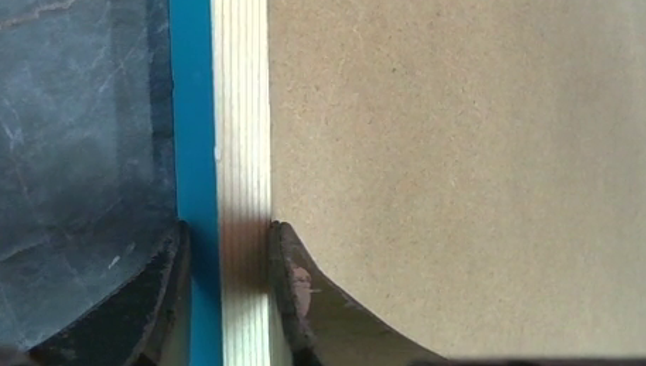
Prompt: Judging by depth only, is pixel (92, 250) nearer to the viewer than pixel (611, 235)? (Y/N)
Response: Y.

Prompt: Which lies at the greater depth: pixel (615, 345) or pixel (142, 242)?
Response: Pixel (615, 345).

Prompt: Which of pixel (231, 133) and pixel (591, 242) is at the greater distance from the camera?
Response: Pixel (591, 242).

